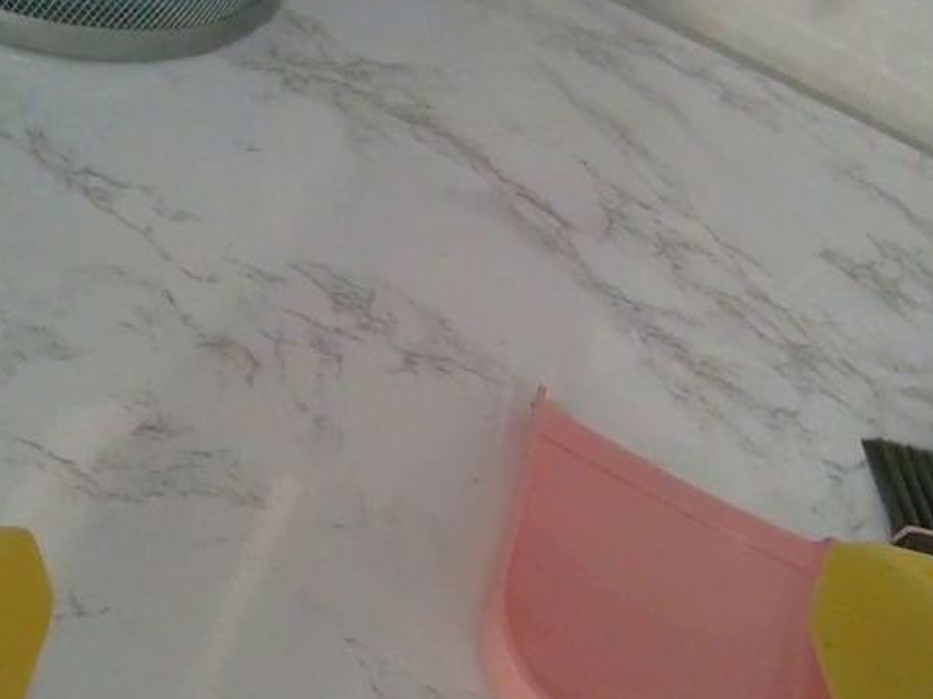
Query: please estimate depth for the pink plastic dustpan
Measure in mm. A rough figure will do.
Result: 278 mm
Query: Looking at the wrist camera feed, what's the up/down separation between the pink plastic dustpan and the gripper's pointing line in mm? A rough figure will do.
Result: down 158 mm
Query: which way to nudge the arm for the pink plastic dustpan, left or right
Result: right
